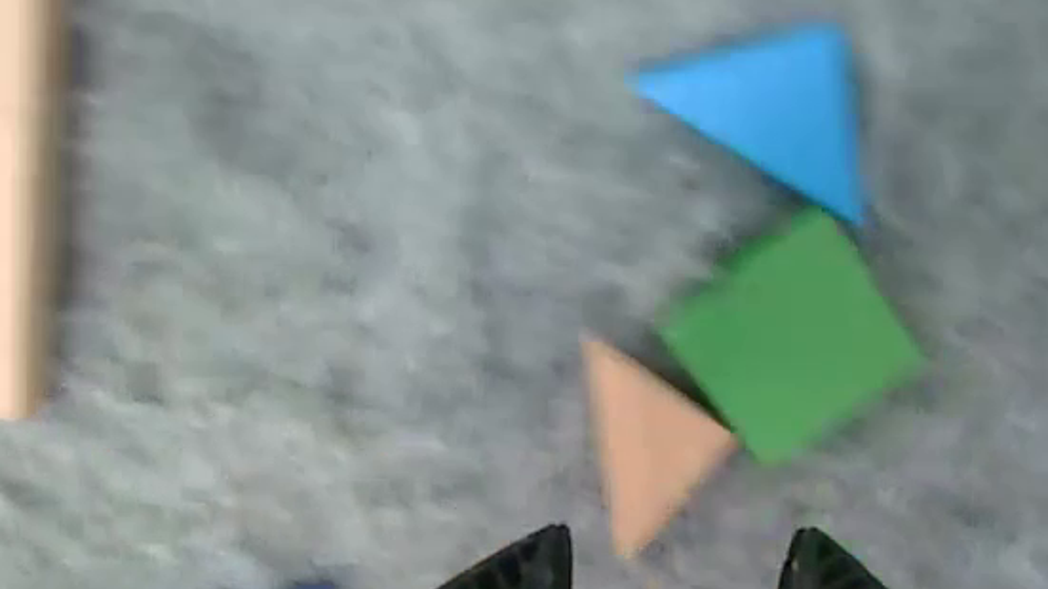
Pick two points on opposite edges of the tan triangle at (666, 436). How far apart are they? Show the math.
Real size ≈ 2.4 cm
Edge pixels: (600, 447), (724, 428)
Size in pixels = √((724 - 600)² + (447 - 428)²) = 125 px
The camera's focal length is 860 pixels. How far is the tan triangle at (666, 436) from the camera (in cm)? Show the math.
Distance from the camera = focal length · real size / size in pixels = 860 · 2.4 / 125 = 16.5 cm
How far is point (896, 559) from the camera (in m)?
0.186
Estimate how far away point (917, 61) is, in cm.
15.1
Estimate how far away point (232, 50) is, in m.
0.149
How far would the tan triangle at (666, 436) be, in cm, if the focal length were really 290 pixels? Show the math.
Distance from the camera = focal length · real size / size in pixels = 290 · 2.4 / 125 = 5.6 cm
